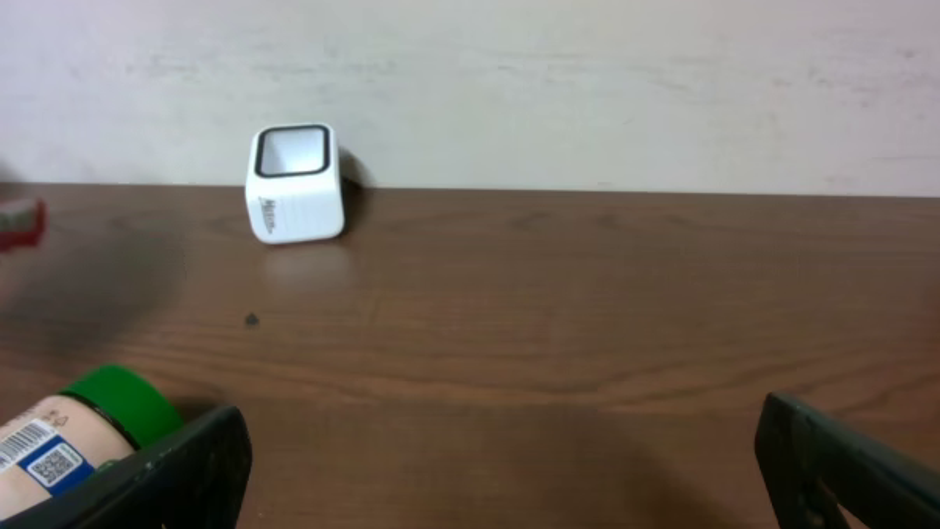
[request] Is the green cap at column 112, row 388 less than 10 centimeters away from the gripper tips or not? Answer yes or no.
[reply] no
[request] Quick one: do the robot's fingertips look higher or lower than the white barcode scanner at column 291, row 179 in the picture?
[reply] lower
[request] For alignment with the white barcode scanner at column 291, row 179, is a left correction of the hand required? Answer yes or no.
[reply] yes
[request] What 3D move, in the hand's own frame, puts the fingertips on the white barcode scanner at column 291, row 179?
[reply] 19.1 centimeters left, 5.5 centimeters down, 38.7 centimeters forward
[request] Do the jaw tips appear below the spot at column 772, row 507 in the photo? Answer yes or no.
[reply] no
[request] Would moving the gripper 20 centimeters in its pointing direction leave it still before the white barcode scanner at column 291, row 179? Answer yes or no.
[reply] yes
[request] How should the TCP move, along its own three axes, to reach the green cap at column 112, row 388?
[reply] 18.6 centimeters left, 8.6 centimeters down, 12.2 centimeters forward
